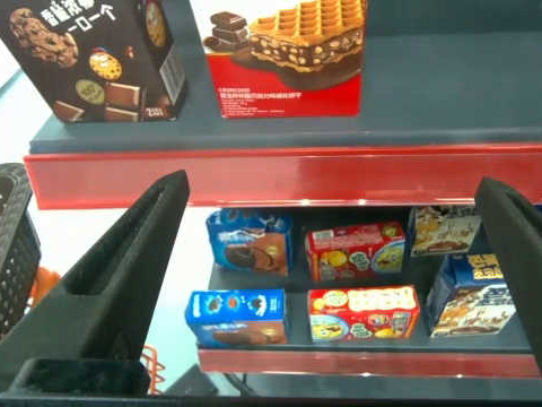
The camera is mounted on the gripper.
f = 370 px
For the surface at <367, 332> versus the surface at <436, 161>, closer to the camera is the surface at <436, 161>.
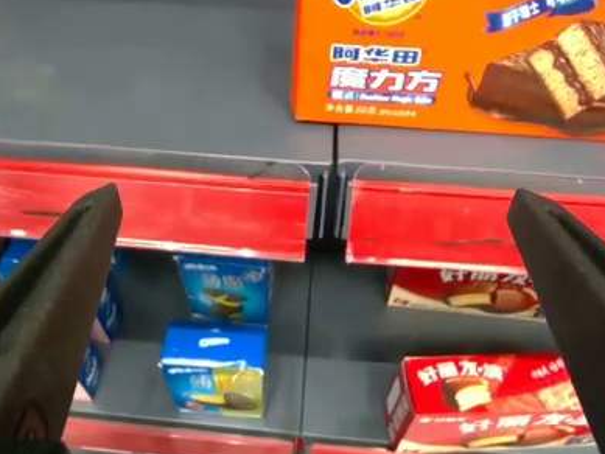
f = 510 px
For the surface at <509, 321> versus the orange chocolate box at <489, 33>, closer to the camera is the orange chocolate box at <489, 33>.
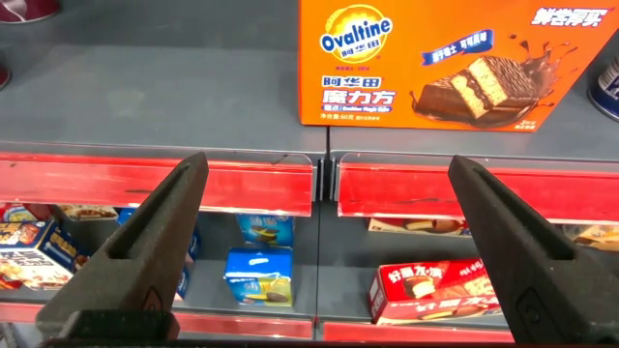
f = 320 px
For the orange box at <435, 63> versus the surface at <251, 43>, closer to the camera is the orange box at <435, 63>.
